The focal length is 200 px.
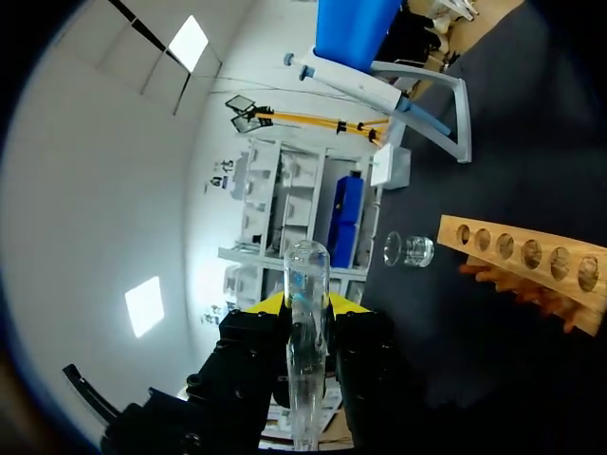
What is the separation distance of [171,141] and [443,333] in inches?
102.35

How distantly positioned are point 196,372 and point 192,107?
4.522m

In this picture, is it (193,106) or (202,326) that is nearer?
(193,106)

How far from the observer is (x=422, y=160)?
39.4 centimetres

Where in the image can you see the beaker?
(408,248)

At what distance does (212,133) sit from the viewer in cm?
225.0

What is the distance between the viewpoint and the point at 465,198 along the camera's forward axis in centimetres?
24.6

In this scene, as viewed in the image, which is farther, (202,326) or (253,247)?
(202,326)

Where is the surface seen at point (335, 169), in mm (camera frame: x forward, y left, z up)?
(2290, -327, 612)

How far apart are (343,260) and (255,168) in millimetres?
1184

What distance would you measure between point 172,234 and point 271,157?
5.374ft

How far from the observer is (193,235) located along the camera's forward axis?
2380mm

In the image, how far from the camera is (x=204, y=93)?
207.0 centimetres

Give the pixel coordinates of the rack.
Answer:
(522, 257)

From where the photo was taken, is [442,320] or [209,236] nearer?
[442,320]

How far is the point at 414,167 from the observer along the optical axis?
42.9 cm

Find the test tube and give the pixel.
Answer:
[305, 323]

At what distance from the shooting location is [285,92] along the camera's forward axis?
2134mm

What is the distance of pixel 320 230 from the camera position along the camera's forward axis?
2.361 metres

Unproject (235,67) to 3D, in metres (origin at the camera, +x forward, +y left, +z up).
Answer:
(2.149, 1.047, 2.243)
